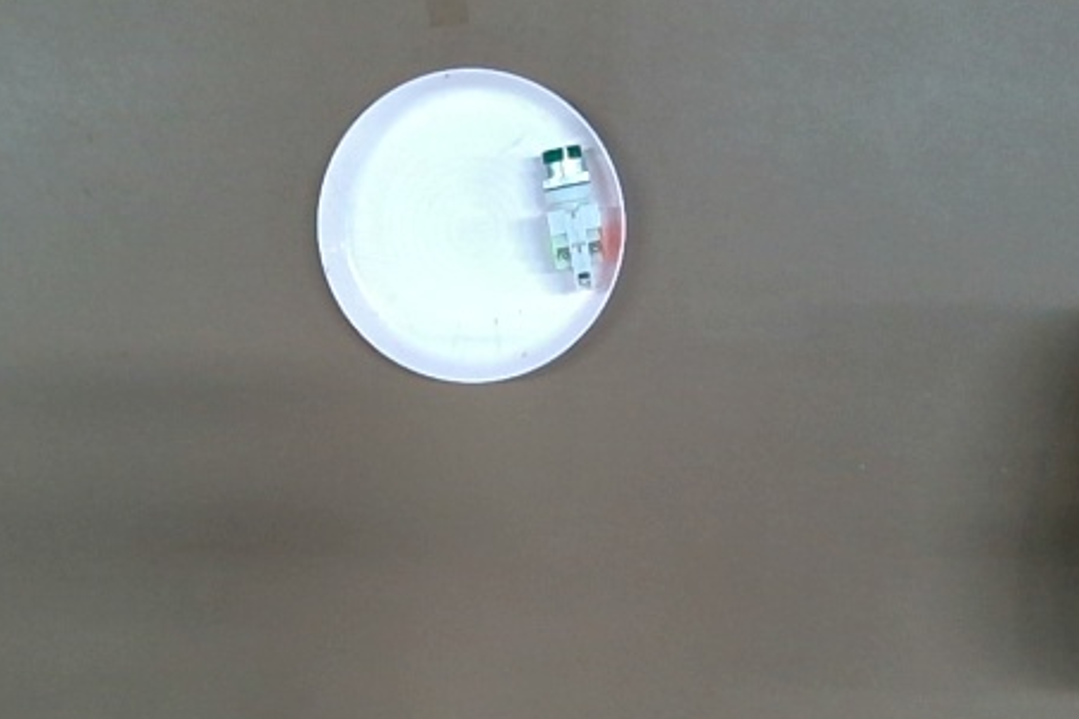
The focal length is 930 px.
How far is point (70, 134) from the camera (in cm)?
57.6
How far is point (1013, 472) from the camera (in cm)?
58.4
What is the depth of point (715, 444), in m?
0.59
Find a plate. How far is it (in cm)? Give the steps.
Location: (439, 267)
Endpoints: (471, 70), (471, 382)
Apparent span = 382 - 70 = 312 px
Physical span ≈ 18.7 cm
Distance = focal length · physical span / apparent span = 930 · 18.7 / 312 = 55.7 cm
